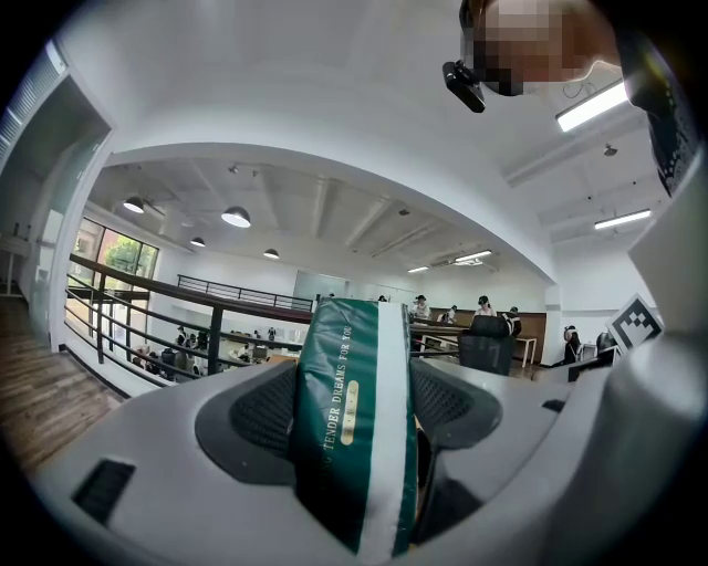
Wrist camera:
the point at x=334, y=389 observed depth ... 0.08 m
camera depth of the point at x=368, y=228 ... 5.06 m
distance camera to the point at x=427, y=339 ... 2.99 m
